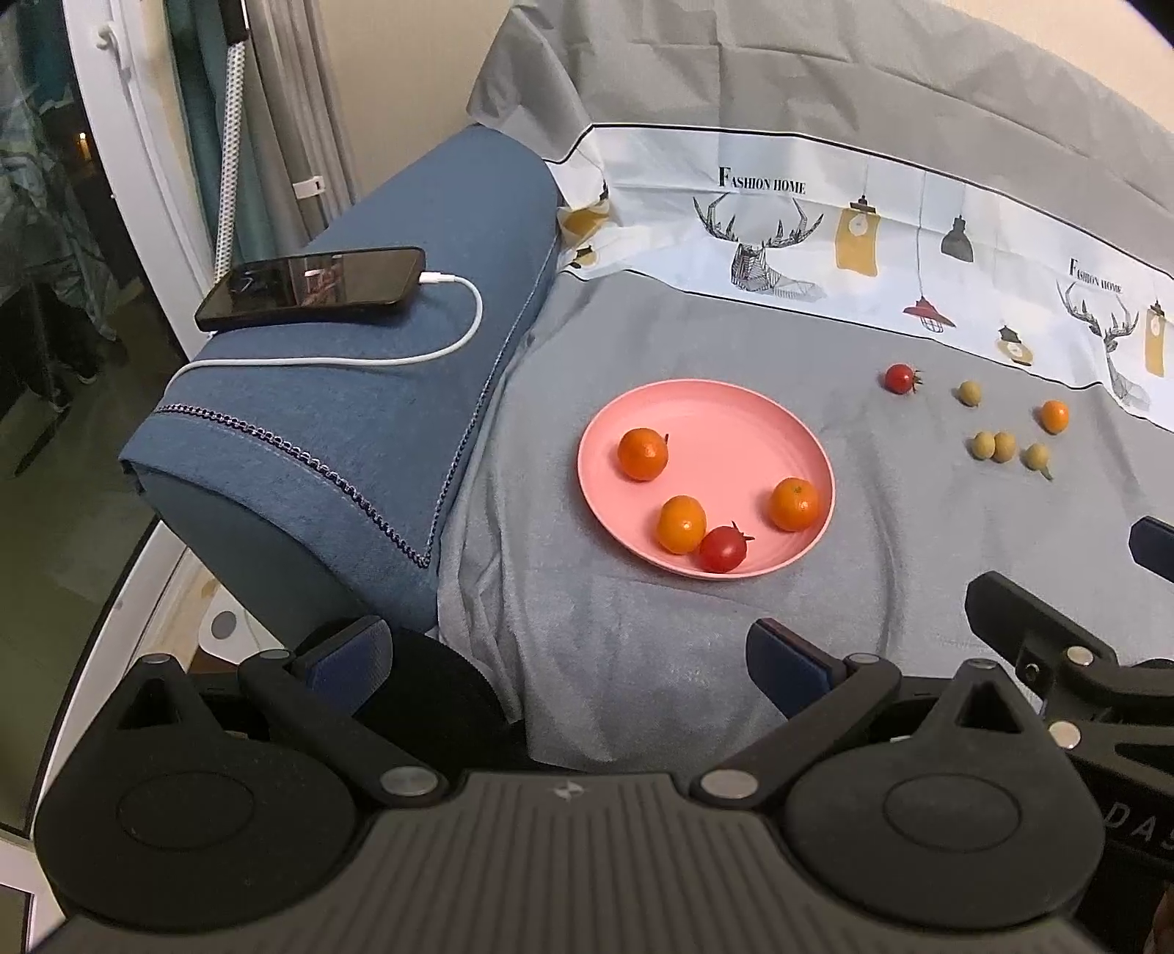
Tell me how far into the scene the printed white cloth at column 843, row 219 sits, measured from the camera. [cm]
62.3 cm, roughly.
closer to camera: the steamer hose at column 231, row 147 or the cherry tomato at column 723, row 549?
The cherry tomato is closer.
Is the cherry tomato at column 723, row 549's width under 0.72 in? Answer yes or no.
No
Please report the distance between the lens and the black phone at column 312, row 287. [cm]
The black phone at column 312, row 287 sits about 31.9 cm away.
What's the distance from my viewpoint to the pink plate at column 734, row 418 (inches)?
18.1 in, roughly.
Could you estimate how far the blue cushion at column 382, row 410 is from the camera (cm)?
About 30.3 cm from the camera.
